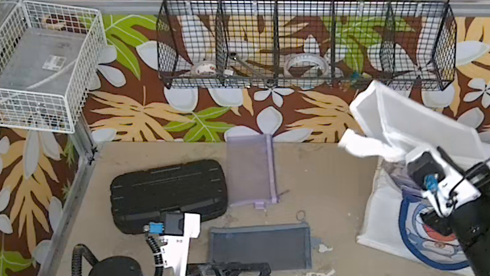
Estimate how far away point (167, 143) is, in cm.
126.1
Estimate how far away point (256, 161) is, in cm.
120.9
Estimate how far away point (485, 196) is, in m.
0.571
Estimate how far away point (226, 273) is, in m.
0.584
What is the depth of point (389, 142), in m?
0.567
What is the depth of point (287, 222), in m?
1.094
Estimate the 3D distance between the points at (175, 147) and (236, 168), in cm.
18.6
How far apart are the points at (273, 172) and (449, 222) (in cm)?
64.4
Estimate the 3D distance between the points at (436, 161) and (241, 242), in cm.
61.2
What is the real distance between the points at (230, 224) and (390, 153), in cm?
58.6
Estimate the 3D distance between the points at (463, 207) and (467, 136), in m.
0.191
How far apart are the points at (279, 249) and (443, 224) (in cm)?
49.6
